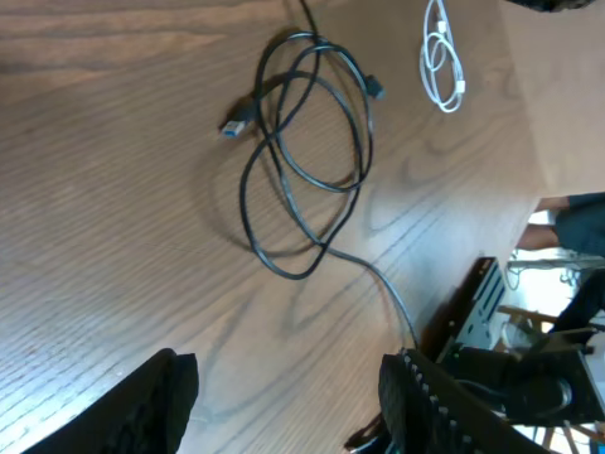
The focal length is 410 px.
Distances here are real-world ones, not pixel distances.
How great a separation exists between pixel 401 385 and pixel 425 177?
1.485ft

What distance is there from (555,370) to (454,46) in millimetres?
452

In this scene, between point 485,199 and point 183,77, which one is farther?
point 485,199

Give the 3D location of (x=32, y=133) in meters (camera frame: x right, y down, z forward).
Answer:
(-0.147, -0.051, 0.217)

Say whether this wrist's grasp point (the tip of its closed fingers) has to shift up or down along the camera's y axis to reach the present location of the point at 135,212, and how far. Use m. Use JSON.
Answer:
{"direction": "up", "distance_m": 0.043}

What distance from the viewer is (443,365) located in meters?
0.465

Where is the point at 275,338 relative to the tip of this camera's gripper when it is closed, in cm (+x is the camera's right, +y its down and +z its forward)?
(-1.8, 5.6, 23.3)

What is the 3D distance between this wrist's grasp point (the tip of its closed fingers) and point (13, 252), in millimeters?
187

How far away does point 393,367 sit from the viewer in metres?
0.099

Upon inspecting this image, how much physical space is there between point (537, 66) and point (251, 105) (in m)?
0.674

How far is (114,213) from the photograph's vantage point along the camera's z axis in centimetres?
24.5

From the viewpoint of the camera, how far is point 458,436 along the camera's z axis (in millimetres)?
66

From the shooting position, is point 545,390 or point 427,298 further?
point 427,298

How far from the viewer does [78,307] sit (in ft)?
0.749

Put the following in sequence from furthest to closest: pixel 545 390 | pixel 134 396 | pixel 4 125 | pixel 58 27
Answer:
pixel 545 390 > pixel 58 27 > pixel 4 125 > pixel 134 396

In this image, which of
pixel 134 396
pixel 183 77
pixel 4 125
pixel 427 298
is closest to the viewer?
pixel 134 396

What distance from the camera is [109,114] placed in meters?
0.248

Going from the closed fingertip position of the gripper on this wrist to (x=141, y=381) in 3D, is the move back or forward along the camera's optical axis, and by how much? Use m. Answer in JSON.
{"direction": "back", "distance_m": 0.020}

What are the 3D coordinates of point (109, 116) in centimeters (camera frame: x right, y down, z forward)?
(-11.9, -6.8, 24.8)

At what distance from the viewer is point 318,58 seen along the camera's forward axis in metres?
0.385

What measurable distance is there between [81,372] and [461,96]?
1.924 ft

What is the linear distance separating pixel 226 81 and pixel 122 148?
0.101 m

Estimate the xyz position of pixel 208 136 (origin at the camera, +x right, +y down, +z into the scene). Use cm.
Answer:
(-6.8, -6.6, 29.7)

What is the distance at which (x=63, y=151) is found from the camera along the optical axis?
8.97 inches

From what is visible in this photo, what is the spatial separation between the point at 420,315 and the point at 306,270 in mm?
195

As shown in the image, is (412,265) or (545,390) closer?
(545,390)

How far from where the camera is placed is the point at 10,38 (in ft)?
0.700
